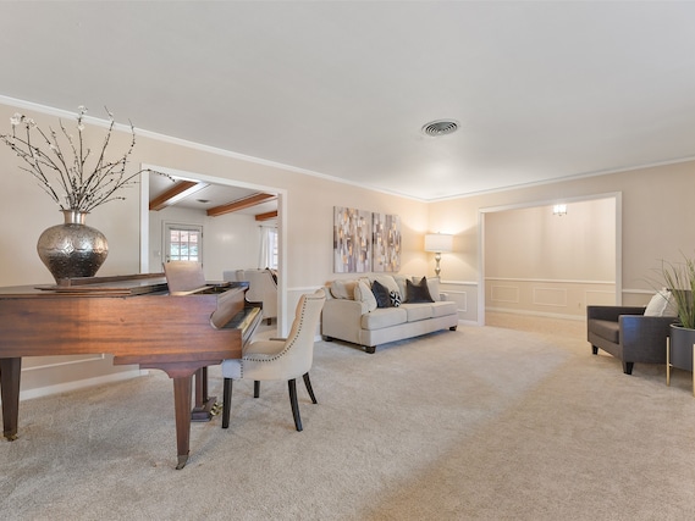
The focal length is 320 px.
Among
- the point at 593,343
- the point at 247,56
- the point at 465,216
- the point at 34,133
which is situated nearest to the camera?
the point at 247,56

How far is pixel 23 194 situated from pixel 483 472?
3.83 meters

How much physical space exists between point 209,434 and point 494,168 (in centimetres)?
440

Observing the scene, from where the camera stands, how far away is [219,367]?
3.49 meters

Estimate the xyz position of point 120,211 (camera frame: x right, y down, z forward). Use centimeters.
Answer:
(-217, -47, 304)

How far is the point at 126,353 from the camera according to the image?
155 centimetres

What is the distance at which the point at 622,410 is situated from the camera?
95.0 inches

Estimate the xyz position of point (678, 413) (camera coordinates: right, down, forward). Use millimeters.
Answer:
(2391, 1104, 2368)

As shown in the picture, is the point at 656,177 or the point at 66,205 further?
the point at 656,177

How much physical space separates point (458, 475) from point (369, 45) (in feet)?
8.00

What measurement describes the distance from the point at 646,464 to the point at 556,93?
2449 mm

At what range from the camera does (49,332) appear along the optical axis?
1.52m

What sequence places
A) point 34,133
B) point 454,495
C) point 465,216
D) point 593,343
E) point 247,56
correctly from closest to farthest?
point 454,495, point 247,56, point 34,133, point 593,343, point 465,216

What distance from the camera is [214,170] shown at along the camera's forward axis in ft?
12.1

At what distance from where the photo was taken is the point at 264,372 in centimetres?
207

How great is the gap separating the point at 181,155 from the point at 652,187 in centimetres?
574

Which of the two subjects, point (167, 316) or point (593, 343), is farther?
point (593, 343)

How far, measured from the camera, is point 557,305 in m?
6.64

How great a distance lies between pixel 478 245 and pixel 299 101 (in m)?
4.34

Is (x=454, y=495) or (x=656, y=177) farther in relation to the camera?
(x=656, y=177)

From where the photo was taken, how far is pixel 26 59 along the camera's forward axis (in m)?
2.04

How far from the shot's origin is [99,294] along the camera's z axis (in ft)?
5.07

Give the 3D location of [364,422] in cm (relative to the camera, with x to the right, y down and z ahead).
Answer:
(12, 112, 222)
